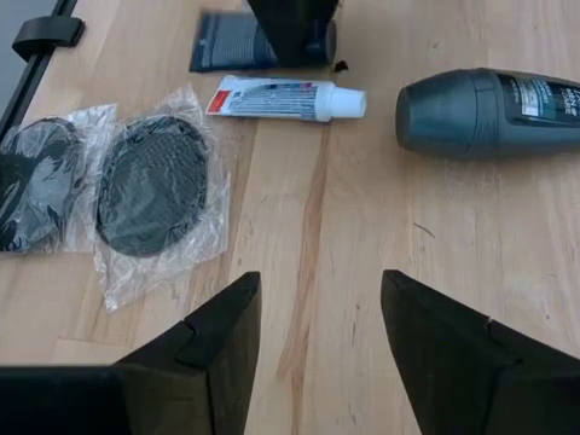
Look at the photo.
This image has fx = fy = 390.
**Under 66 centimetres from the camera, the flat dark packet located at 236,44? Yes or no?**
Yes

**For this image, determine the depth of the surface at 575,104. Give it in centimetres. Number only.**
19.4

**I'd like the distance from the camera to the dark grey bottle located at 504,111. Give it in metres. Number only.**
0.189

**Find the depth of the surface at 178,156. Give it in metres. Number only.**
0.244

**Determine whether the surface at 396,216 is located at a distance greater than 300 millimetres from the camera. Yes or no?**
No

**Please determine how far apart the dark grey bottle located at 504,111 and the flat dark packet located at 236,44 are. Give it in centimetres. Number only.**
17.5

